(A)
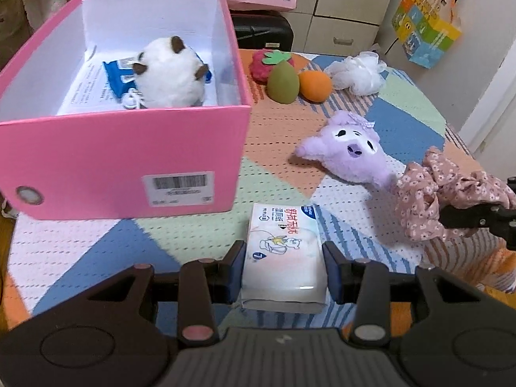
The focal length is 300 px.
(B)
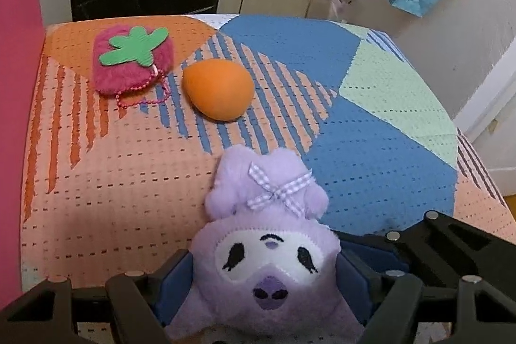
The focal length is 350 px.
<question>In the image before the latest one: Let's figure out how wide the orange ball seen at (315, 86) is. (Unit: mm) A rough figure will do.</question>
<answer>~42mm.</answer>
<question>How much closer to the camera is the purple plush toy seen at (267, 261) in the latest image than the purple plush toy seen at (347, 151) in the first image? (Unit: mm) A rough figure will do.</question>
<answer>138mm.</answer>
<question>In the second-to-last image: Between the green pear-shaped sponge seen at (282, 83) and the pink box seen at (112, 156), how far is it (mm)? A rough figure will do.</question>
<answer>~232mm.</answer>
